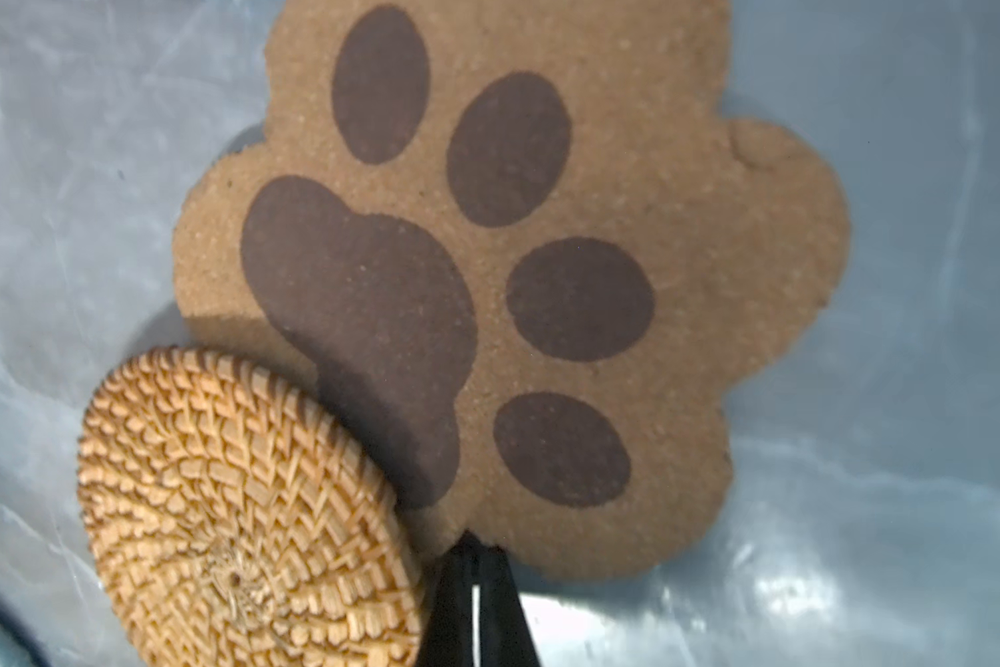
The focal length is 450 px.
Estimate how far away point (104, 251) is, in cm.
11.4
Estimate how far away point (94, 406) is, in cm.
11.2
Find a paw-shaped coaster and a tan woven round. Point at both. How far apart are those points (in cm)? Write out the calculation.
Paw-shaped coaster: pixel (500, 244), depth ≈ 8.2 cm
Tan woven round: pixel (256, 565), depth ≈ 10.2 cm
Gap across the image ≈ 8.5 cm
Depth gap = 10.2 - 8.2 = 2.0 cm
Total distance = sqrt(gap across the image^2 + depth gap^2) = sqrt(8.5^2 + 2.0^2) = 8.7 cm
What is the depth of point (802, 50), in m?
0.069
